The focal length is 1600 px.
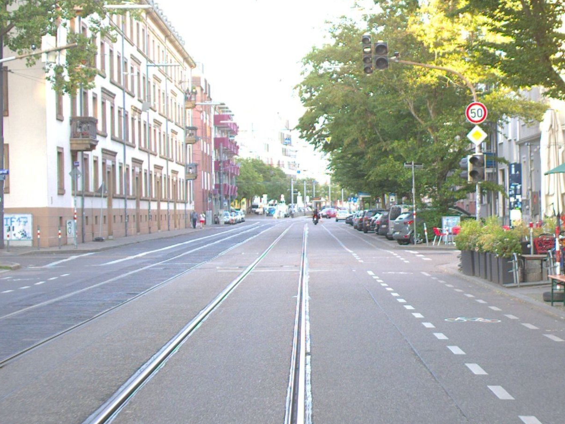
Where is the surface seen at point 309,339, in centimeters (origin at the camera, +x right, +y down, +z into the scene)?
(32, 152, 1921)

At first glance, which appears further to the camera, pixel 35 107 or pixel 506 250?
pixel 35 107

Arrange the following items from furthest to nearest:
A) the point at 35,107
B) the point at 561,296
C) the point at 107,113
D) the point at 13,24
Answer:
1. the point at 107,113
2. the point at 35,107
3. the point at 13,24
4. the point at 561,296

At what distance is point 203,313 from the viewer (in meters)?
24.2

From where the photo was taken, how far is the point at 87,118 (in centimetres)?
7321

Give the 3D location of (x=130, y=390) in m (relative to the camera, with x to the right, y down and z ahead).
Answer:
(-1.31, 1.53, 13.81)

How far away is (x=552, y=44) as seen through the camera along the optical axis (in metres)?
31.8

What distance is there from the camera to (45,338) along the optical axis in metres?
19.8

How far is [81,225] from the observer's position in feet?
234

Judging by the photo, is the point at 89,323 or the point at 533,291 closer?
the point at 89,323

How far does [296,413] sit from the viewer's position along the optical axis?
40.0 feet

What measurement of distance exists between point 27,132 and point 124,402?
54627 mm

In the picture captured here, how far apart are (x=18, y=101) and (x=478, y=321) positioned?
154ft

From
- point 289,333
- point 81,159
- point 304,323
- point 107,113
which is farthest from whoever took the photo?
point 107,113

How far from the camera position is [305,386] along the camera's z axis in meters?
14.2

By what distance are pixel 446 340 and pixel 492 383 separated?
181 inches

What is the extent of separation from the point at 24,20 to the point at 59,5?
23.9ft

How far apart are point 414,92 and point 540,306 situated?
42054 millimetres

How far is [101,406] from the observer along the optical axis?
1278 centimetres

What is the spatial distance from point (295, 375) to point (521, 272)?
58.0 ft

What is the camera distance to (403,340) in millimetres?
18925

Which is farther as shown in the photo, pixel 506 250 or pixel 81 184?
pixel 81 184

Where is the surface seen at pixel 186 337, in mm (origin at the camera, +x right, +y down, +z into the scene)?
(-1166, 1516, 19455)
